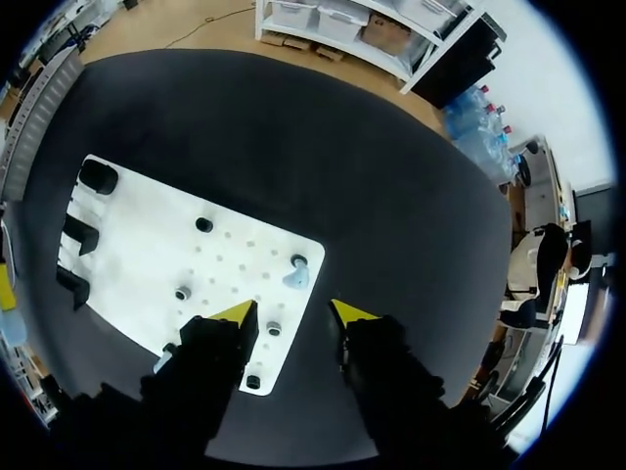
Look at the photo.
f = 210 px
* **real distance the point at (182,198) to the point at (264,215) (mm):** 73
* **real distance the point at (183,158) to the point at (362,198) (mm):** 171
* **direct distance the point at (215,123)–the point at (223,72) (mm):** 79
* **range to the point at (182,198) (mm):** 154
* **the point at (183,158) depth value (mm):** 162
* **the point at (362,198) distance from lens (mm):** 185
